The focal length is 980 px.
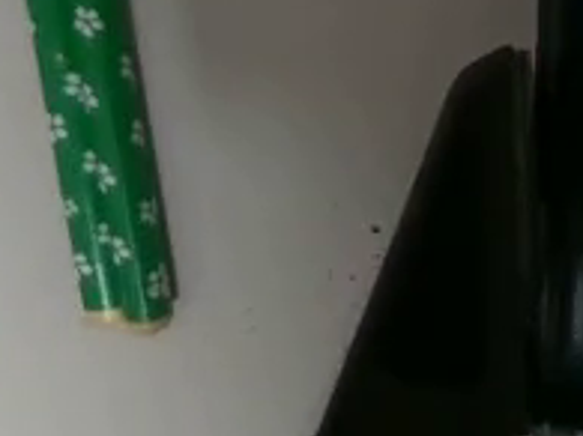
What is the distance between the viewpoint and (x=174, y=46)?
15.3 cm

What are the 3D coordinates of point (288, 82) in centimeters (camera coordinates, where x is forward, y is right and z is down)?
(15.3, 0.0, -2.1)

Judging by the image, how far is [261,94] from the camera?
154 millimetres

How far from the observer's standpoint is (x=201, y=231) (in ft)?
0.544

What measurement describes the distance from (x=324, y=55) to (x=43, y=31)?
0.129ft

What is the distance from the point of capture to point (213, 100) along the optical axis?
156 mm

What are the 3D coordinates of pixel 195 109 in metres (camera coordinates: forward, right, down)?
(0.157, -0.014, -0.017)

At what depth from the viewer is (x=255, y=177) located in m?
0.161

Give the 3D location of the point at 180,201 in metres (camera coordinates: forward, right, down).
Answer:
(0.164, -0.017, -0.003)

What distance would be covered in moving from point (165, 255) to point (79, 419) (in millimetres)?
42

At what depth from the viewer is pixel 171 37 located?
0.501 ft

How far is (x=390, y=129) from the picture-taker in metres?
0.152

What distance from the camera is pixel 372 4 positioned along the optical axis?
0.144 meters

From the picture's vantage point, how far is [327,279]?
16.5 centimetres

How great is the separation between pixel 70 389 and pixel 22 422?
0.039ft
